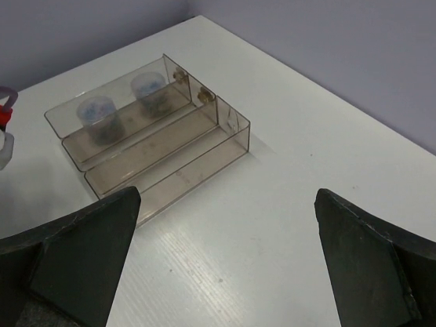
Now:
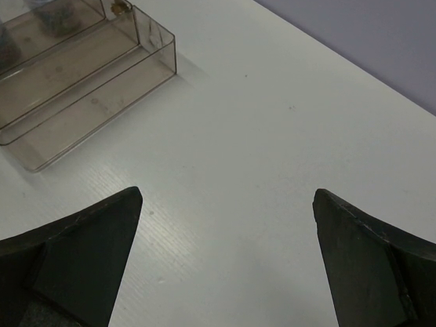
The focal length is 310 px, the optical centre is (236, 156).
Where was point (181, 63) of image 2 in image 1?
[253, 142]
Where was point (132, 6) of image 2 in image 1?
[215, 96]
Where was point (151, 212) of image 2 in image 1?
[220, 280]
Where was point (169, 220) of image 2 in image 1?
[236, 289]
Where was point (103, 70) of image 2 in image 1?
[186, 146]
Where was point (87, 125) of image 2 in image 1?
[171, 194]
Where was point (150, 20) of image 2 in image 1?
[229, 108]
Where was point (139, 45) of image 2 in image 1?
[218, 126]
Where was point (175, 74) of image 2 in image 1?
[247, 152]
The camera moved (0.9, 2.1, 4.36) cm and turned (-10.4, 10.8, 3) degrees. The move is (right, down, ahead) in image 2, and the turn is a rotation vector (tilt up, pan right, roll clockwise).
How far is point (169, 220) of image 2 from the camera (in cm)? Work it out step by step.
Same point in image 1: (236, 289)
Lens distortion: small
Corrected for the turn = (236, 289) rotated by (10.4, -10.8, -3) degrees = (184, 229)
Shift in x = 184 − 169 = 15 px
Pixels from centre = 184 − 236 = -52 px
Depth = (focal length × move right − pixels from centre × move ahead) ÷ shift = (310 × 0.9 − (-52) × 4.36) ÷ 15 = (279 − (-226.72)) ÷ 15 = 505.72 ÷ 15 = 33.7 cm
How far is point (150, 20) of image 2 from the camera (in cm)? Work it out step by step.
Same point in image 1: (229, 108)
Lens distortion: small
Corrected for the turn = (229, 108) rotated by (10.4, -10.8, -3) degrees = (163, 48)
Shift in y = 48 − 20 = 28 px
Pixels from centre = 48 − 156 = -108 px
Depth = (focal length × move down − pixels from centre × move ahead) ÷ shift = (310 × 2.1 − (-108) × 4.36) ÷ 28 = (651 − (-470.88)) ÷ 28 = 1121.88 ÷ 28 = 40.1 cm
